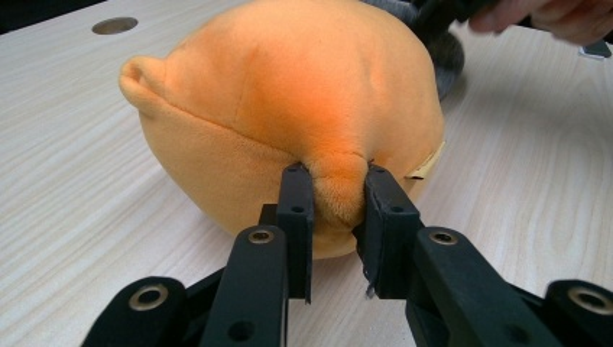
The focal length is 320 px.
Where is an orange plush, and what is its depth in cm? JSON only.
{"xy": [294, 83], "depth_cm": 9.5}
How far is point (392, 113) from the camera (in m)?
0.108
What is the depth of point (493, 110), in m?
0.244
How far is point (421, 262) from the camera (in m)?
0.068
